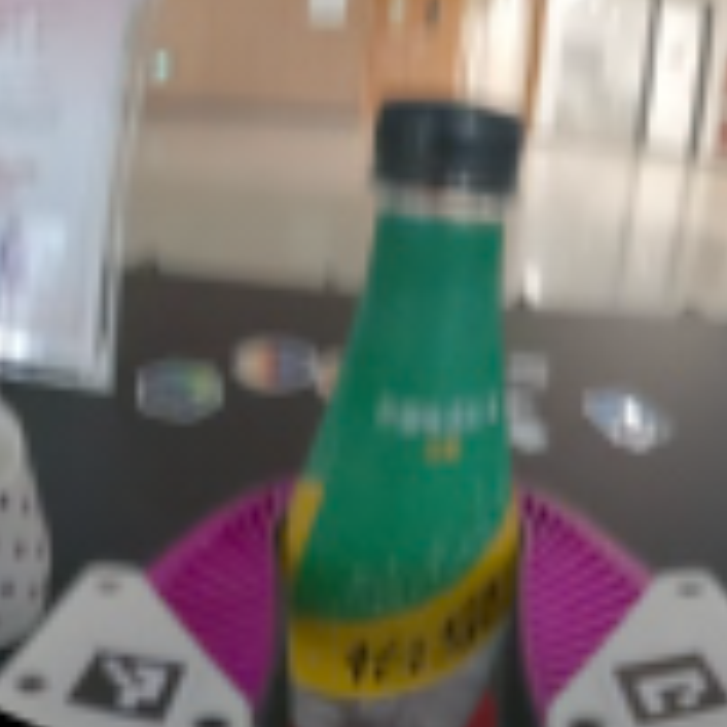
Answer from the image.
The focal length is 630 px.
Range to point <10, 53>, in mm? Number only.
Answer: 374
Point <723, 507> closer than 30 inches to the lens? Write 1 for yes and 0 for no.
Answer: 1
